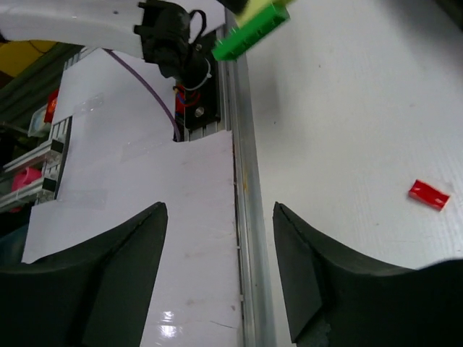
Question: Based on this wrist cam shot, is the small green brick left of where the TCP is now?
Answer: no

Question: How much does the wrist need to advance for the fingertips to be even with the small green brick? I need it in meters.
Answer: approx. 0.151 meters

